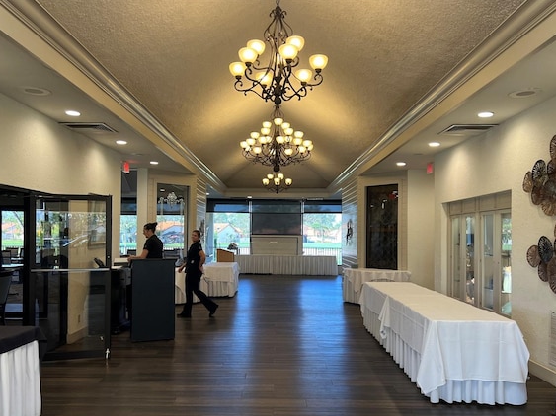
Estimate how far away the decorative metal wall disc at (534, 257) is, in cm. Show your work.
Edges: (531, 245), (536, 267)
Physical size ≈ 25.6 cm
Size in pixels = √((536 − 531)² + (267 − 245)²) = 23 px
Focal length ≈ 440 px
Distance from the camera = focal length × physical size / size in pixels = 440 × 25.6 / 23 = 489.7 cm
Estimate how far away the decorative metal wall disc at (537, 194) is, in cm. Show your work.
Edges: (538, 181), (537, 205)
Physical size ≈ 26.3 cm
Size in pixels = √((538 − 537)² + (205 − 181)²) = 24 px
Distance from the camera = focal length × physical size / size in pixels = 440 × 26.3 / 24 = 482.2 cm
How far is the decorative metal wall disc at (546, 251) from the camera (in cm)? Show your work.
Edges: (542, 235), (547, 263)
Physical size ≈ 29.9 cm
Size in pixels = √((547 − 542)² + (263 − 235)²) = 28 px
Distance from the camera = focal length × physical size / size in pixels = 440 × 29.9 / 28 = 469.9 cm
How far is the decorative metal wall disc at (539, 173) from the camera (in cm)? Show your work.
Edges: (539, 159), (540, 184)
Physical size ≈ 27.9 cm
Size in pixels = √((540 − 539)² + (184 − 159)²) = 25 px
Distance from the camera = focal length × physical size / size in pixels = 440 × 27.9 / 25 = 491.0 cm
